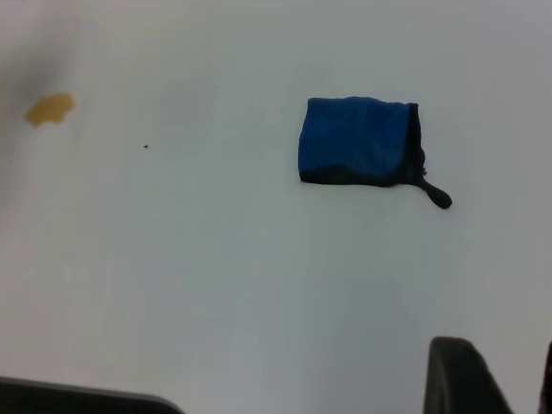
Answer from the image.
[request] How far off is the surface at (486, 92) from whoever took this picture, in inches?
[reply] 25.6 in, roughly.
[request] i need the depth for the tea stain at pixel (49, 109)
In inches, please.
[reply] The tea stain at pixel (49, 109) sits about 24.6 in away.
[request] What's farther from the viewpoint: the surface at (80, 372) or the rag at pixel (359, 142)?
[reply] The more distant is the rag at pixel (359, 142).
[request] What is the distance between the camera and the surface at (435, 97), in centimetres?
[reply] The depth is 64.5 cm.
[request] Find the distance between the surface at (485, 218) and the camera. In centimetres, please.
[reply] The depth is 55.9 cm.
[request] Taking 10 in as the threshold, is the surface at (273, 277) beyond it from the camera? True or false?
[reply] True
